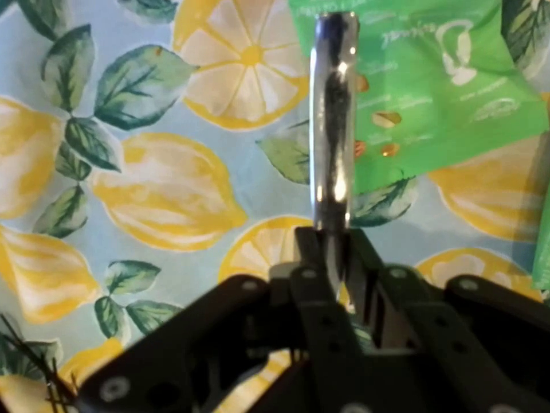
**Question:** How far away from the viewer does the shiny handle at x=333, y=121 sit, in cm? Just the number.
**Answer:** 15.2

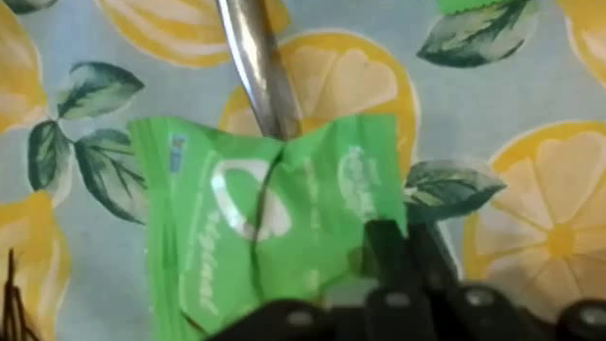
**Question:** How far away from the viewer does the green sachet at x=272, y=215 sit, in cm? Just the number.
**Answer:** 17.4

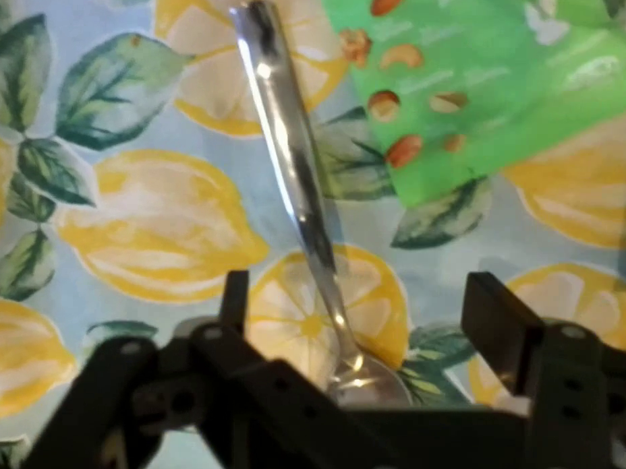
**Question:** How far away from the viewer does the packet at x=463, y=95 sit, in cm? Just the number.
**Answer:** 16.8

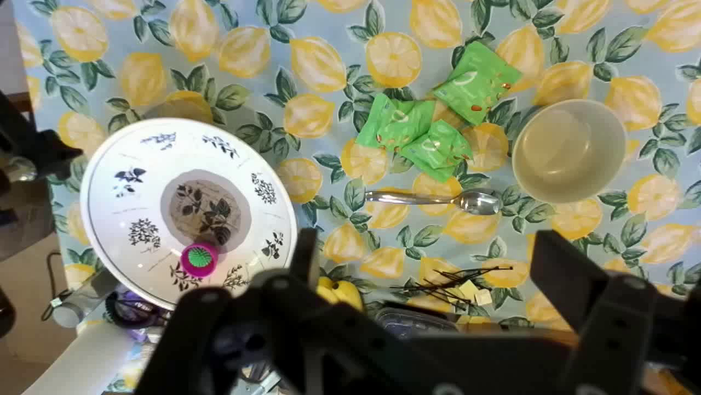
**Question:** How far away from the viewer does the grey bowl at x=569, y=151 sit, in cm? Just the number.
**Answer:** 58.0

